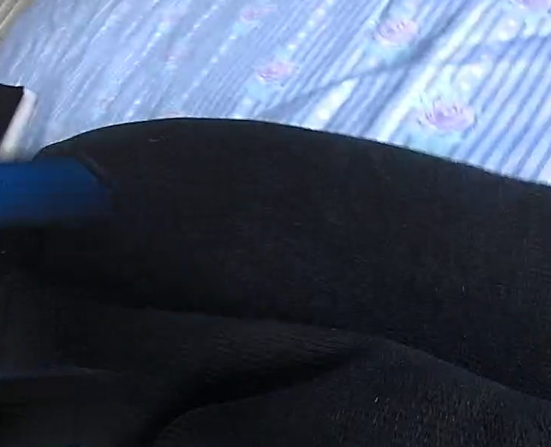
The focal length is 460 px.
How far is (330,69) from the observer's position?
0.230 meters

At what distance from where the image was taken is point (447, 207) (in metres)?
0.158

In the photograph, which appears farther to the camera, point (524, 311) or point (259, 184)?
point (259, 184)

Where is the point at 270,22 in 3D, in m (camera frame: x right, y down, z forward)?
(-0.006, -0.130, 0.275)

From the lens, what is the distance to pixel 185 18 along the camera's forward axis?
0.341 m

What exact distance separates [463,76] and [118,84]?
0.894 feet

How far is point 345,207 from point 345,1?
15.2 centimetres

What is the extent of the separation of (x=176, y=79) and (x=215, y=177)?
0.154 meters

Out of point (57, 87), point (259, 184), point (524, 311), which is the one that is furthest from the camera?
point (57, 87)

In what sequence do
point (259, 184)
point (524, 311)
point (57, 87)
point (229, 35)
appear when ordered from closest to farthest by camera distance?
point (524, 311)
point (259, 184)
point (229, 35)
point (57, 87)

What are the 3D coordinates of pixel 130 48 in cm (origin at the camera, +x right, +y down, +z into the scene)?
(-12.8, -16.0, 37.4)

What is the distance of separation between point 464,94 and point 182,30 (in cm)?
23.2

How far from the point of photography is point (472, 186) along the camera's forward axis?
160 millimetres

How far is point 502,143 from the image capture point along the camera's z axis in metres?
0.166

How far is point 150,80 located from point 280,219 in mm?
211

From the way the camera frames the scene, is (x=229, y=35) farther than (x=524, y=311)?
Yes

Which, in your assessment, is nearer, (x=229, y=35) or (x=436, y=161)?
(x=436, y=161)

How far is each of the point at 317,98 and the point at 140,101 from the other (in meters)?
0.154

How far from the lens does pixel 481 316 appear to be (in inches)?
5.29

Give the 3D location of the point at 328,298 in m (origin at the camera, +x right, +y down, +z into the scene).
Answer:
(0.018, 0.025, 0.151)

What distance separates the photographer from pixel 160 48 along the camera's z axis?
34.1 centimetres

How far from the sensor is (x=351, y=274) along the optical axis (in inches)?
6.05

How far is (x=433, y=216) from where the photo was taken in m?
0.157
